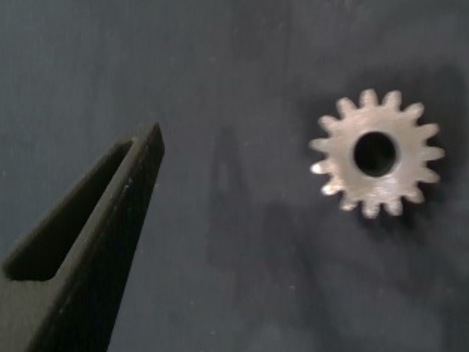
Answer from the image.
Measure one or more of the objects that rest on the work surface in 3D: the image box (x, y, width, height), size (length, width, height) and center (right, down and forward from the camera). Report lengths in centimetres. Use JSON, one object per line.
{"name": "small metal gear", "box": [310, 90, 134, 129], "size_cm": [4.0, 4.0, 2.4], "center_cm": [4.9, -0.9, 16.5]}

